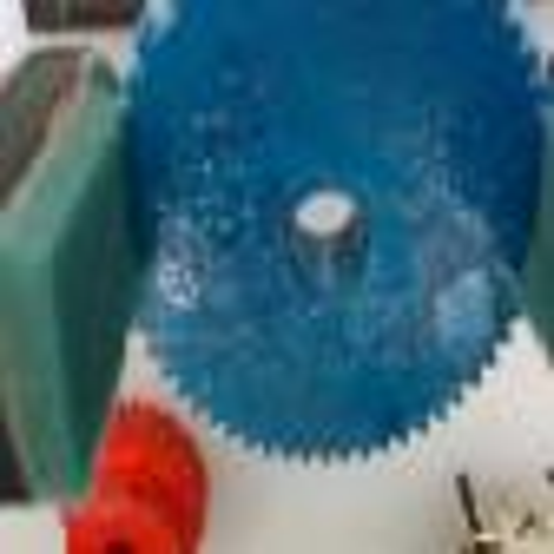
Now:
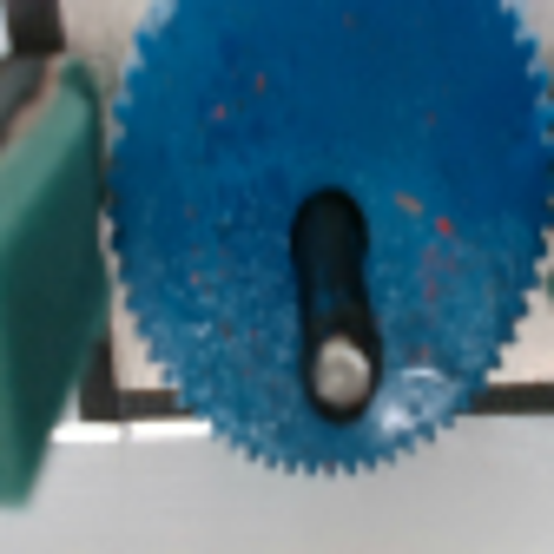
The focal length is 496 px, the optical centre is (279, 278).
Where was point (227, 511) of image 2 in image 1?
out of view
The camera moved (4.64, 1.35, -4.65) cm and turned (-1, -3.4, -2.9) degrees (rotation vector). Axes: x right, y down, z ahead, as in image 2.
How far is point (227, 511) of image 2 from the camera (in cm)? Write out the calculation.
Match in image 1: out of view, so can't triangulate
Depth by eye ≈ 43.9 cm
